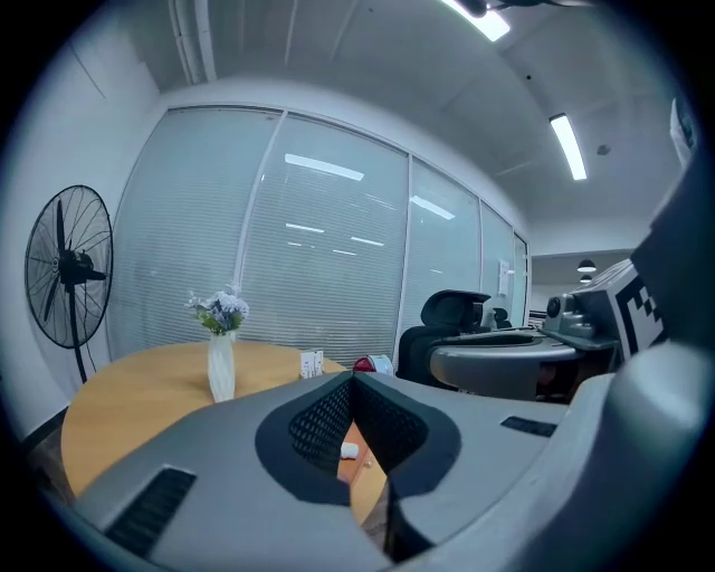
The estimated distance from the surface at x=375, y=261 to the surface at x=242, y=282 is 87.0 centimetres.
The segment joining the surface at x=450, y=220 and the surface at x=314, y=274 has a length of 140.7 centimetres.
The photo places the surface at x=242, y=282 at a depth of 86.9 centimetres.
From where the picture was taken, the surface at x=375, y=261 is about 118.9 centimetres away.
Measured from the camera, the surface at x=450, y=220 is 149.5 centimetres away.
The photo places the surface at x=314, y=274 at a depth of 103.1 centimetres.
The distance from the surface at x=423, y=197 to the surface at x=435, y=199 is 15.0 centimetres.
The surface at x=435, y=199 appears at a camera distance of 142.5 centimetres.
